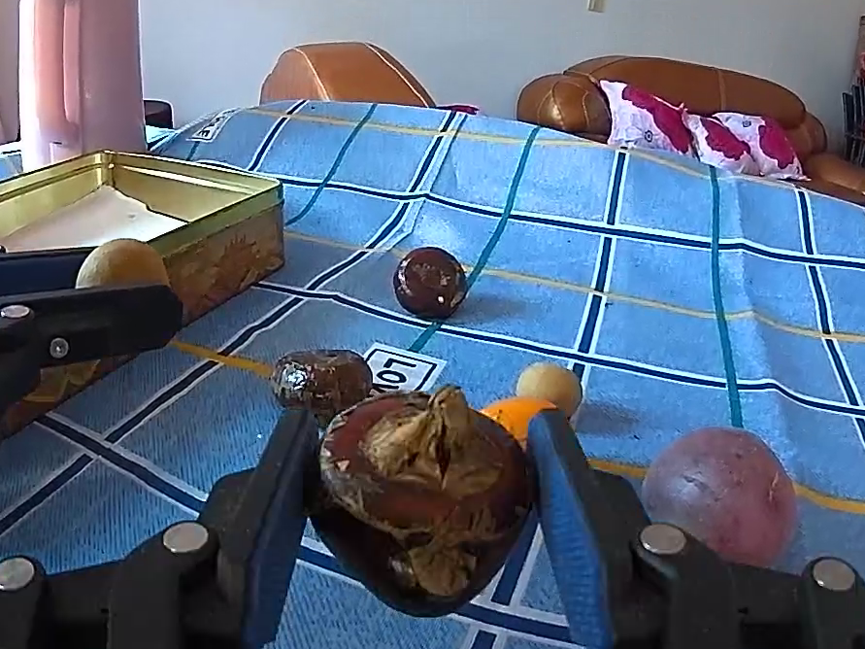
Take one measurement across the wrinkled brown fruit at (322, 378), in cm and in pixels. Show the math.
Real size ≈ 3.6 cm
Endpoints: (281, 405), (359, 355)
Size in pixels = √((359 − 281)² + (405 − 355)²) = 93 px
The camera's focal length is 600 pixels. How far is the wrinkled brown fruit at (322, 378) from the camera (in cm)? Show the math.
Depth = focal length × real size ÷ size in pixels = 600 × 3.6 ÷ 93 = 23.2 cm
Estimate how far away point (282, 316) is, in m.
0.309
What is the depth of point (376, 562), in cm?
9.4
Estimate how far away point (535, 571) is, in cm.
16.5
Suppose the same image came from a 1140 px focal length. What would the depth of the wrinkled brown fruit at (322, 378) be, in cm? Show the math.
Depth = focal length × real size ÷ size in pixels = 1140 × 3.6 ÷ 93 = 44.1 cm
